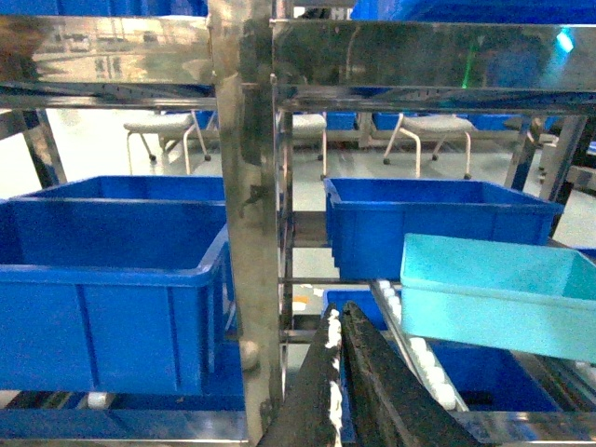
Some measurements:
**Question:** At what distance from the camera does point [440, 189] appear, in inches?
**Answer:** I'd estimate 43.5 in.

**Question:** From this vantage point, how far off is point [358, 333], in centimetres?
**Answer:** It's about 8.5 cm away.

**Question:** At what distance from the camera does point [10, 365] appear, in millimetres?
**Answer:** It's roughly 449 mm from the lens.

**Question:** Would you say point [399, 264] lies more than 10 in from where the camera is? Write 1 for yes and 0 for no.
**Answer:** 1

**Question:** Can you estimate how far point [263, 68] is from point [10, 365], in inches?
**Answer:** Approximately 18.6 in.

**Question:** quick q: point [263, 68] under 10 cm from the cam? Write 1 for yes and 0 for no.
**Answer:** 0

